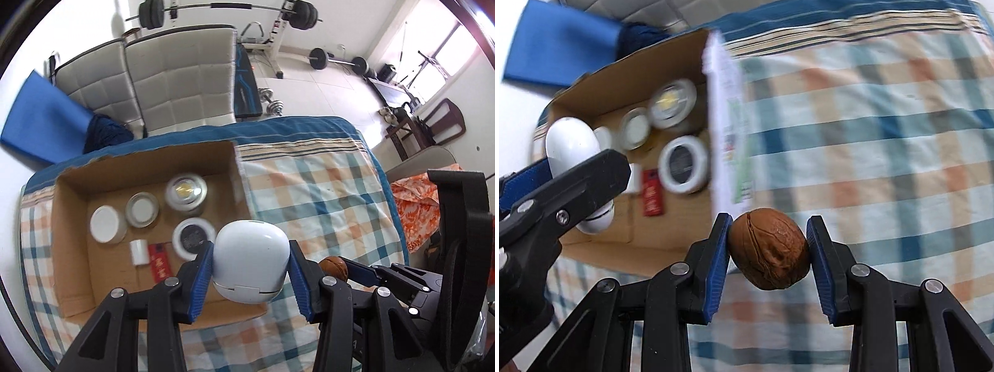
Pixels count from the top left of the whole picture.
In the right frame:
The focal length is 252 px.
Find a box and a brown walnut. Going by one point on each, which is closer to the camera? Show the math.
Box: pixel (615, 238), depth ≈ 35.0 cm
Brown walnut: pixel (769, 249), depth ≈ 9.7 cm
Compare the depths: 9.7 < 35.0
Closer: brown walnut
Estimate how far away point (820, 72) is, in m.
0.308
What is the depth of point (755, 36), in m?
0.339
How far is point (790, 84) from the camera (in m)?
0.318
